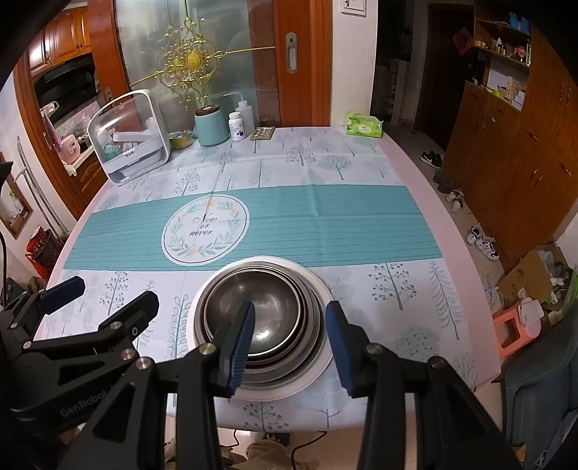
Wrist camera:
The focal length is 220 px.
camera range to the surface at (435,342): 10.9 inches
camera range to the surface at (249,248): 16.1 inches
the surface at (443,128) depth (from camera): 80.1 inches
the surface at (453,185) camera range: 61.6 inches
